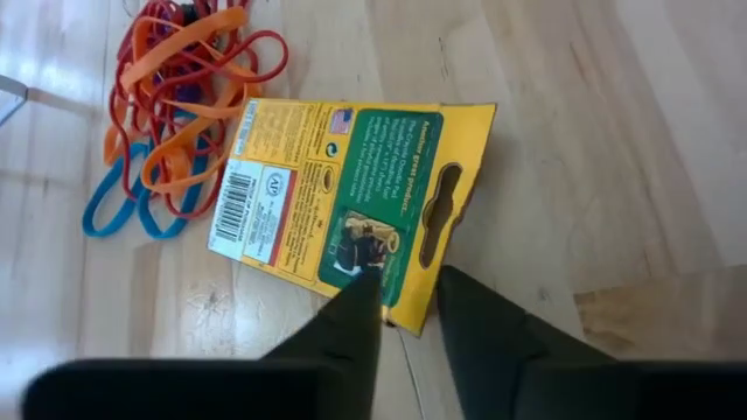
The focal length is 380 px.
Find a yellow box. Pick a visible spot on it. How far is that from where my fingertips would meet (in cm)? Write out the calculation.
Where the fingertips would meet: at (411, 280), depth ~ 11.0 cm
Yellow box: at (333, 214), depth ~ 13.1 cm
Ahead = object depth - fingertip depth = 13.1 - 11.0 = 2.1 cm
Right of the fingertips ~ -2.5 cm
Down from the fingertips ~ -1.9 cm
Total distance = sqrt(ahead**2 + right**2 + down**2) = sqrt(2.1**2 + (-2.5)**2 + (-1.9)**2) = 3.8 cm
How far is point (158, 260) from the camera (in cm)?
20.2
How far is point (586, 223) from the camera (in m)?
0.102
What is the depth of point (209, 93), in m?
0.201
